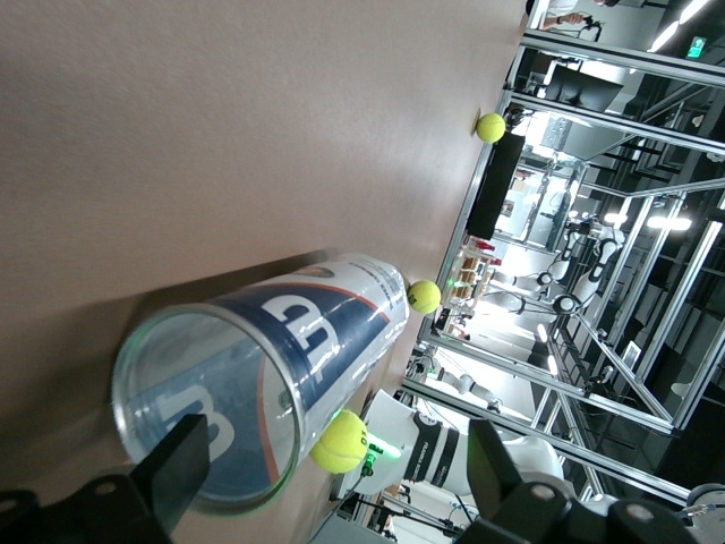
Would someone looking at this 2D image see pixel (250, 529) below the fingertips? Yes.
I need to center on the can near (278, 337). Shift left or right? Left.
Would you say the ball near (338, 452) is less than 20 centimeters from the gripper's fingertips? No.
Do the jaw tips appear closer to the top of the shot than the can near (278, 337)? No.
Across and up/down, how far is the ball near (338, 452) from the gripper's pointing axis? Left: 2.0 centimeters and down: 15.1 centimeters.
